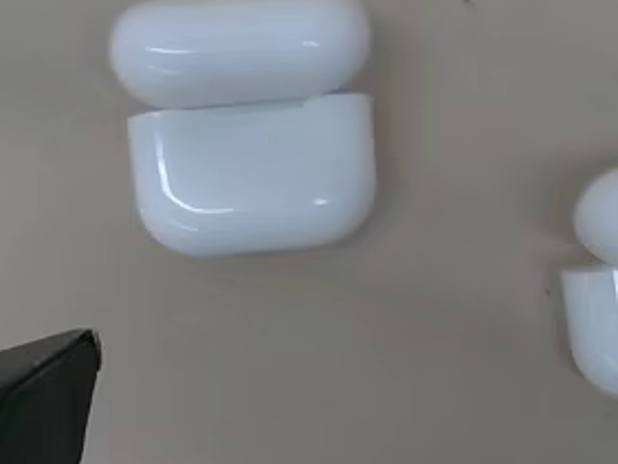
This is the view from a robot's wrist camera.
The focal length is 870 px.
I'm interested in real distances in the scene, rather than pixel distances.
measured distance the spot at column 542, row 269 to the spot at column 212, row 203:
71 millimetres.
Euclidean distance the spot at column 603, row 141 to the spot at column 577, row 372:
50 millimetres.
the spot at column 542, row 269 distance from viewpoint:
185 millimetres.
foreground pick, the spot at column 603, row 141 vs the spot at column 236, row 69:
The spot at column 236, row 69.
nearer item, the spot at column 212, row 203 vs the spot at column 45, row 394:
The spot at column 45, row 394.
